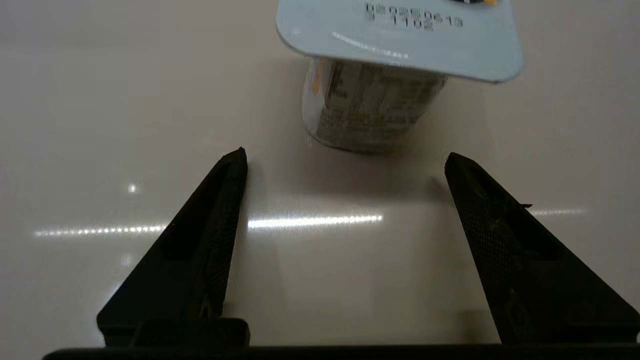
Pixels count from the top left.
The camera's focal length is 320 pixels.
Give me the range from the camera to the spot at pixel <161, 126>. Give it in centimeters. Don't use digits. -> thirteen centimetres
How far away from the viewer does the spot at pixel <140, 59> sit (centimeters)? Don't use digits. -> fourteen centimetres
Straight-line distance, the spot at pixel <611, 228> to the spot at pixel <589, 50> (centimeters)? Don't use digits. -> nine centimetres
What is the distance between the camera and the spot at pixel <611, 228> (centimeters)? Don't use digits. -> thirteen centimetres
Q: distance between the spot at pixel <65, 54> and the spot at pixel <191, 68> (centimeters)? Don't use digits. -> five centimetres
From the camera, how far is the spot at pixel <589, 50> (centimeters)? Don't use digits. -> sixteen centimetres
